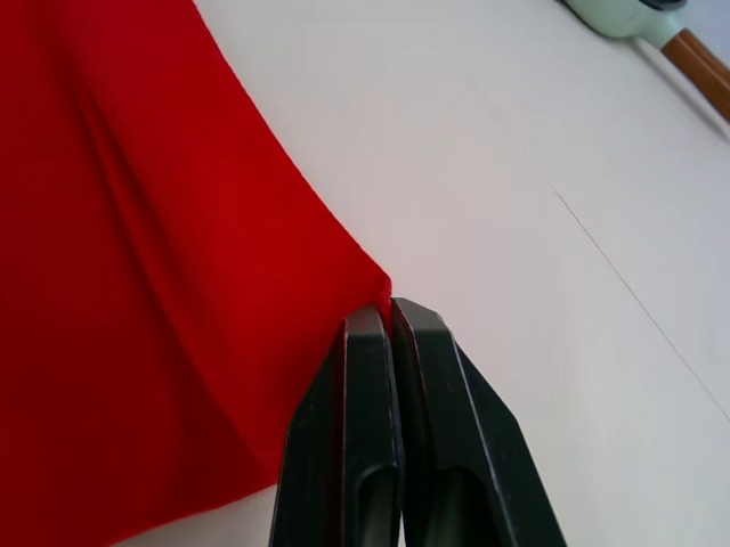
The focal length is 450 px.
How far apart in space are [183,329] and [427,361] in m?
0.07

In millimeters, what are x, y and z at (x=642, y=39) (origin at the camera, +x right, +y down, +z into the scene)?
(278, -231, 441)

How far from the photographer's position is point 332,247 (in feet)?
0.39

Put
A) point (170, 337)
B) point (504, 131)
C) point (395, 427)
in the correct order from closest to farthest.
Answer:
point (395, 427), point (170, 337), point (504, 131)

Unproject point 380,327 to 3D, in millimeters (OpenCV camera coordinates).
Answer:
(3, 10, 77)

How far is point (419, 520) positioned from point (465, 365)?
0.076 ft

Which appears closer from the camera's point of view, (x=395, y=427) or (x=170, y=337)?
(x=395, y=427)

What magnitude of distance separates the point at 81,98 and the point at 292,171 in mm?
68

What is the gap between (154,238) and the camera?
0.12 metres

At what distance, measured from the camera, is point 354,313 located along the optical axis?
8.6 centimetres

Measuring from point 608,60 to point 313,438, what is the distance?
0.43 m

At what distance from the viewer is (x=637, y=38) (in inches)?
17.29

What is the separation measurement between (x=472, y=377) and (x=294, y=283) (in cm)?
5.8

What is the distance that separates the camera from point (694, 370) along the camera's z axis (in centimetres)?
20.0

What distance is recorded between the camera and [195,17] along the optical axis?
0.539ft

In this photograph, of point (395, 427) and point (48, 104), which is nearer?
point (395, 427)

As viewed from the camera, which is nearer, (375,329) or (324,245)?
(375,329)

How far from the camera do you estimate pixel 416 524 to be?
0.203ft

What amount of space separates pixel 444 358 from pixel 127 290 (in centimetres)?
8.9

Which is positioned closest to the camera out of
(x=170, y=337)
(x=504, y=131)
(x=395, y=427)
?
(x=395, y=427)

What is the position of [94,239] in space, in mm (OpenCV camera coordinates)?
(-74, -8, 120)

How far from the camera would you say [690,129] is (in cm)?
37.0

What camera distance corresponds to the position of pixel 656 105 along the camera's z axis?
0.37m
